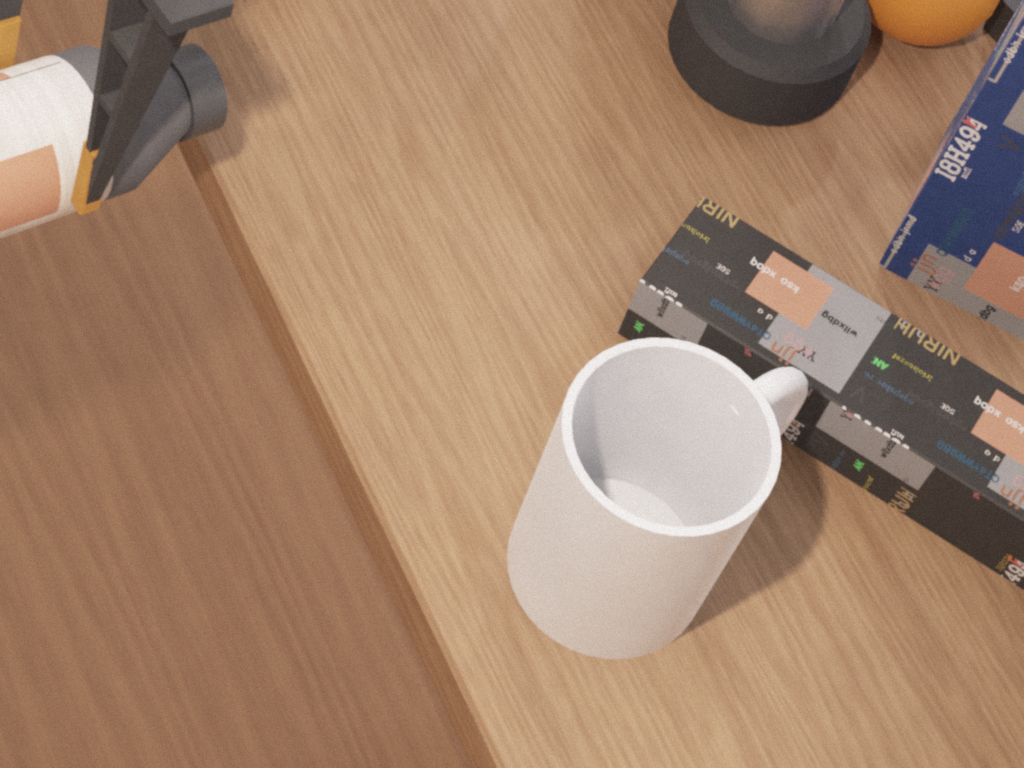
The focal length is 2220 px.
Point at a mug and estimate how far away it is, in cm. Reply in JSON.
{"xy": [659, 467], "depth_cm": 77.1}
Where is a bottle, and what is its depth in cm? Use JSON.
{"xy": [61, 125], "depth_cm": 68.5}
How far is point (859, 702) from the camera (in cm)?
76.4
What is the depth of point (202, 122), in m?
0.728
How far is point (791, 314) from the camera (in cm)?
79.4
